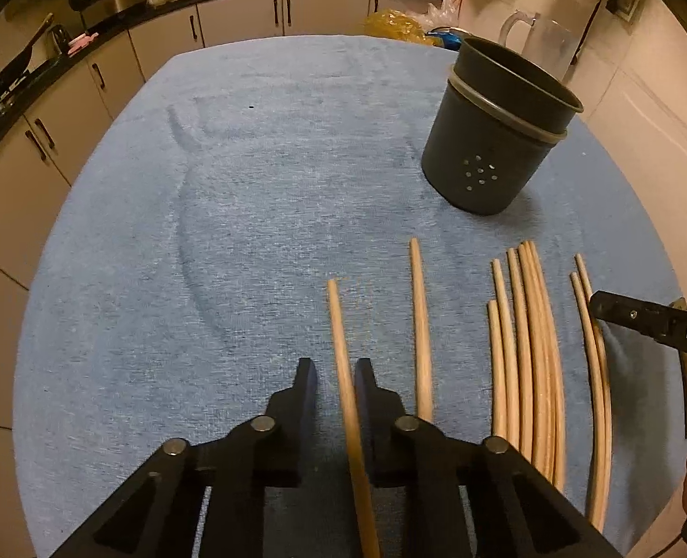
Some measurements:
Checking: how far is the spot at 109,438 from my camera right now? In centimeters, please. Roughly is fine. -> 9cm
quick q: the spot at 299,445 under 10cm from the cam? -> yep
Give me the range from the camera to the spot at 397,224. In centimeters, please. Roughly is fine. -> 16cm
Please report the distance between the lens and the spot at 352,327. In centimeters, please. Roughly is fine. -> 13cm
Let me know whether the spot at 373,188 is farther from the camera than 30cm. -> nope
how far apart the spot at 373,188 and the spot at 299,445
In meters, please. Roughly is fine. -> 0.15m
